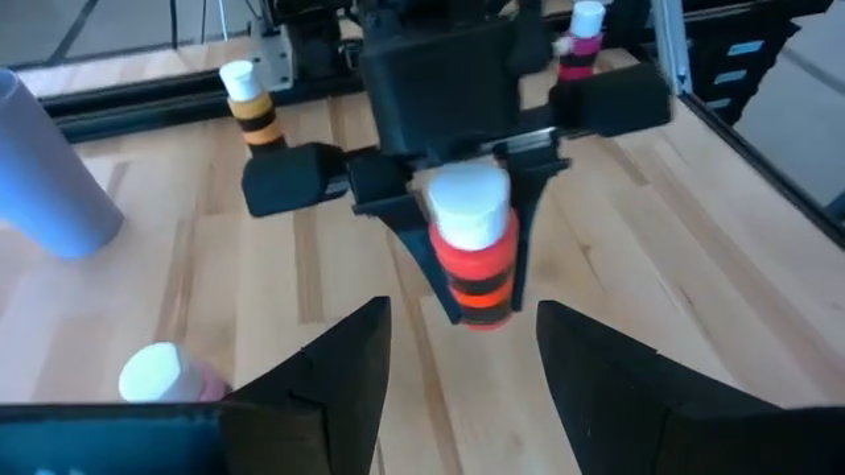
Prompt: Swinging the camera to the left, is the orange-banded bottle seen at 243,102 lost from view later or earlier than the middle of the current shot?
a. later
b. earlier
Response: a

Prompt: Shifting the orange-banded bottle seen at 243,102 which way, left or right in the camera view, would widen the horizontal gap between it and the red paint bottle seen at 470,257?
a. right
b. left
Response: b

